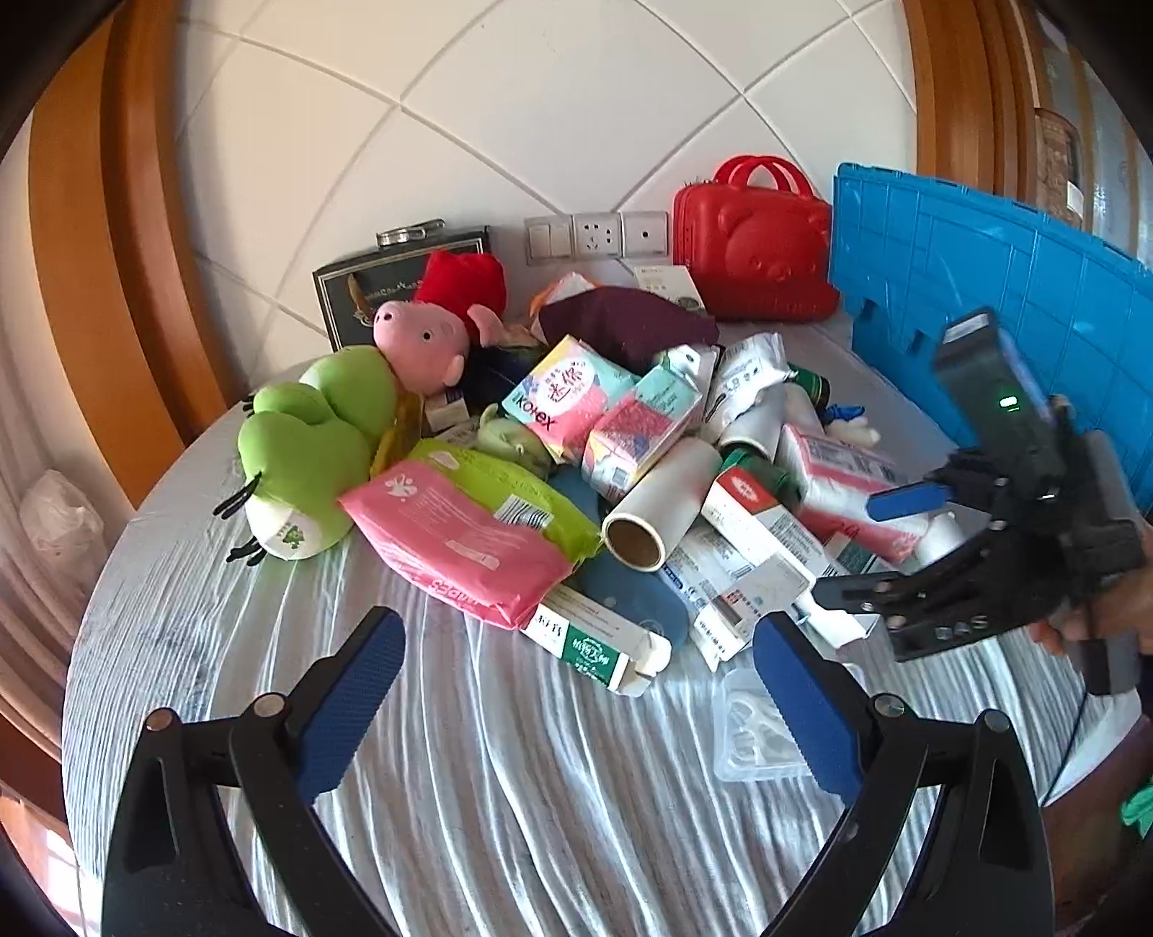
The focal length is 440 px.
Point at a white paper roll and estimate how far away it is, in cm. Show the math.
Pixel: (660, 505)
Edge pixels: (637, 483), (693, 522)
Apparent size = √((693 - 637)² + (522 - 483)²) = 68 px
Actual size ≈ 4.6 cm
Distance from the camera = focal length · actual size / apparent size = 440 · 4.6 / 68 = 29.8 cm
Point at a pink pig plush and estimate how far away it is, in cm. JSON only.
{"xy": [422, 347], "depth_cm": 39.5}
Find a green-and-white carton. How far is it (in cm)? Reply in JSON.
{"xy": [599, 649], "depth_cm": 23.7}
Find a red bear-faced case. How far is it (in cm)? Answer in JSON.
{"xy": [757, 246], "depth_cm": 57.1}
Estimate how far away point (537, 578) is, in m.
0.258
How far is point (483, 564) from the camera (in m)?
0.258
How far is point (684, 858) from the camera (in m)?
0.160
